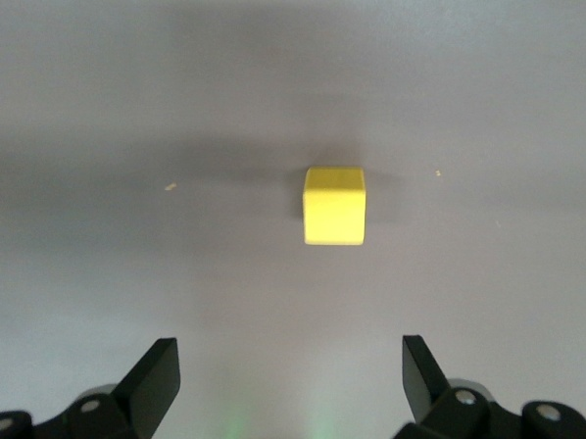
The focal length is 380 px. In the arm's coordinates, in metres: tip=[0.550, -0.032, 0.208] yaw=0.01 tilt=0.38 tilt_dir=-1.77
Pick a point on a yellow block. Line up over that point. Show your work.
Yellow block: at (334, 194)
Spot straight below the gripper: (316, 185)
Gap right in the image ≈ 0.015 m
Gap up in the image ≈ -0.004 m
Image right, in the arm's axes = (cos(yaw), sin(yaw)) = (cos(0.01), sin(0.01)) = (1.000, 0.010)
Image up, in the arm's axes = (-sin(yaw), cos(yaw)) = (-0.010, 1.000)
Move = gap right · image right + gap up · image up = 0.015 · (1.000, 0.010) + (-0.004) · (-0.010, 1.000) = (0.015, -0.004) m
Target = tip + move = (0.550, -0.032) + (0.015, -0.004) = (0.565, -0.036) m
Length of the move = √(0.015² + (-0.004)²) = 0.016 m
Lined up before moving (within 0.02 m)? 0.016 < 0.02, so yes
